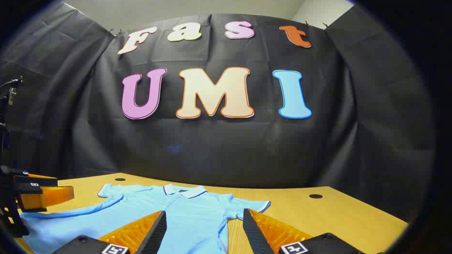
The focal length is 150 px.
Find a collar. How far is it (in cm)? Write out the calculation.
Pixel: (170, 189)
Edges: (163, 189), (204, 192)
Size in the image = √((204 - 163)² + (192 - 189)²) = 41 px
Physical size ≈ 15.8 cm
Depth = focal length · physical size / size in the image = 150 · 15.8 / 41 = 57.8 cm
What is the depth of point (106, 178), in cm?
64.4
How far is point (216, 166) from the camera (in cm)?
70.1
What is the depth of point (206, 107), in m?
0.70
